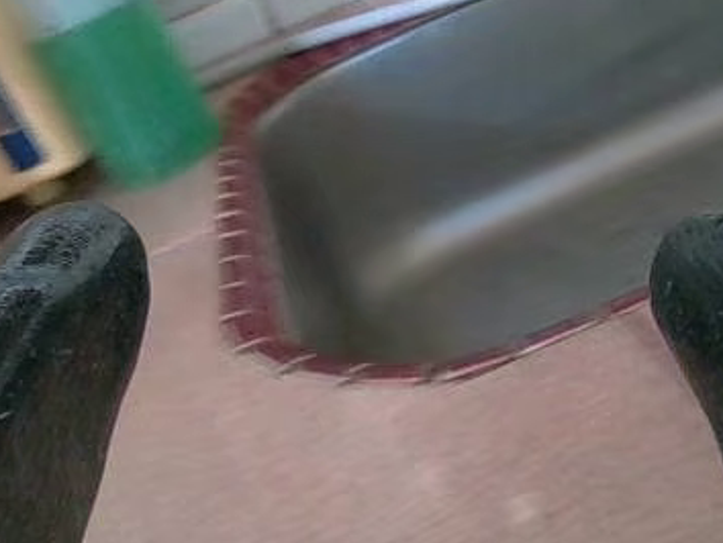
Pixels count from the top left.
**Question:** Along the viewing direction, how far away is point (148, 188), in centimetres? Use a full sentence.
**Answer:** From the lens, point (148, 188) is about 40.1 centimetres away.

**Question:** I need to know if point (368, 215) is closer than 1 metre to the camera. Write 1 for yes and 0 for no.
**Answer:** 1

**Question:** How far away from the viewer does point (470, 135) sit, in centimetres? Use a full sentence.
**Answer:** The distance from the camera to point (470, 135) is 52.5 centimetres.

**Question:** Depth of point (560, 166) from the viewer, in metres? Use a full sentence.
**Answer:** The camera is separated from point (560, 166) by 0.541 metres.

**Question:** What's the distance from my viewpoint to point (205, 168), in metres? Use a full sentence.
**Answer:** Looking through the camera, point (205, 168) is about 0.393 metres away.

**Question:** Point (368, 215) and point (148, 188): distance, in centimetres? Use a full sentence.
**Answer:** In the real scene, point (368, 215) and point (148, 188) are separated by 15.7 centimetres, point to point.

